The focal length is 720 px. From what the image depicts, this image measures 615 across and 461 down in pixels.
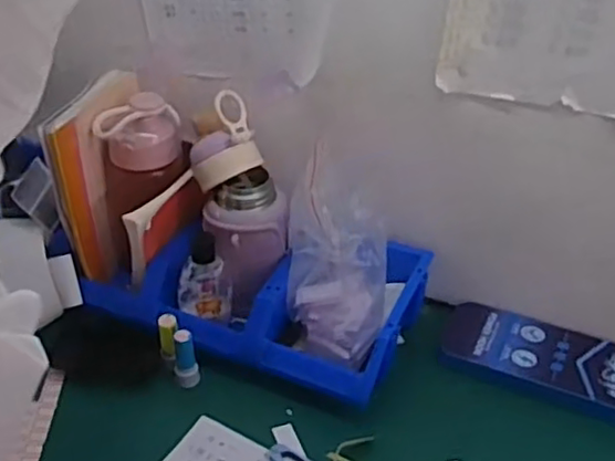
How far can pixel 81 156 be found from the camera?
2.326 feet

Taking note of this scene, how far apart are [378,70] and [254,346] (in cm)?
28.3

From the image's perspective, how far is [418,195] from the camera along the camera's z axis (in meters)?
0.760

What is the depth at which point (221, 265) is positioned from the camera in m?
0.690

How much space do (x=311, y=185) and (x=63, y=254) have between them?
0.283 m

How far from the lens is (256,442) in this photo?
0.629 metres

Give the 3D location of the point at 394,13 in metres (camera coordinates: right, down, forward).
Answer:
(0.073, -0.190, 0.678)

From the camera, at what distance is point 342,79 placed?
71.1 cm

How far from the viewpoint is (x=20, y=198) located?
2.344 ft

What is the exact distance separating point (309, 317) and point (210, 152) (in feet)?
0.615

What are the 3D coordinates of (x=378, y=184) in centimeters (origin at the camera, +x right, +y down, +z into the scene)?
(6.9, -4.5, 75.4)

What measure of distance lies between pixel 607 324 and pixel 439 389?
0.200 m

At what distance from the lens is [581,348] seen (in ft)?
2.384

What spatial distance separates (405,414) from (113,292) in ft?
1.066

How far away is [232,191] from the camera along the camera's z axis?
69.8cm

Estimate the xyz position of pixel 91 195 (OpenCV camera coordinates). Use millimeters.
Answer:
(-229, -37, 741)

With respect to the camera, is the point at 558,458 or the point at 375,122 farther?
the point at 375,122

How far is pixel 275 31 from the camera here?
0.702m

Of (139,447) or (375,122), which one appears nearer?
(139,447)

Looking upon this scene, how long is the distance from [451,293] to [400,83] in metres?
0.235
